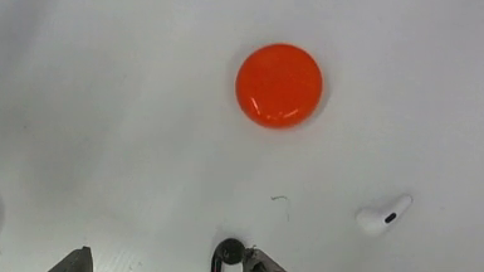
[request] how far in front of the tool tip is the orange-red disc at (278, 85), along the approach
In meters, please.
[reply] 0.144 meters
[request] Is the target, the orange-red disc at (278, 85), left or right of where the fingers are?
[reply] right
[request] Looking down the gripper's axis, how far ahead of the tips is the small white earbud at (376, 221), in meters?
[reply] 0.082 meters
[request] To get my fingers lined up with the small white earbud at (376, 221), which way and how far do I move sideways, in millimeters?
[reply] right by 115 millimeters
